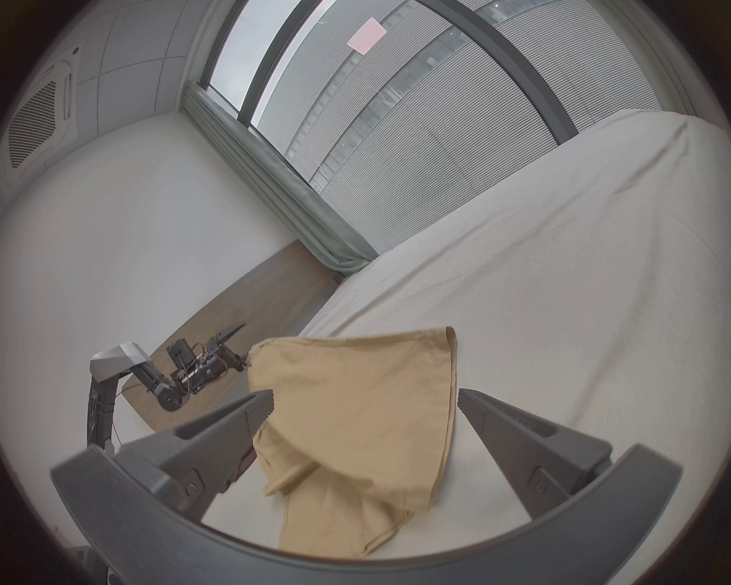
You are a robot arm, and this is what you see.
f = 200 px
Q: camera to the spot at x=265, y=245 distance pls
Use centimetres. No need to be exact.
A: 126cm
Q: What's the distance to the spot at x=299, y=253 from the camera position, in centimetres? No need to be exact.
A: 136cm
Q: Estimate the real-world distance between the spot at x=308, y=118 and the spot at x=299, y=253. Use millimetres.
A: 924mm
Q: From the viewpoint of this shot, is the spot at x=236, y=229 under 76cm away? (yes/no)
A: no
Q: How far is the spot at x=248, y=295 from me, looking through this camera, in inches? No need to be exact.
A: 41in
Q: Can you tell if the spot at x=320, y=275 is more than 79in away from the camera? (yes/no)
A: no
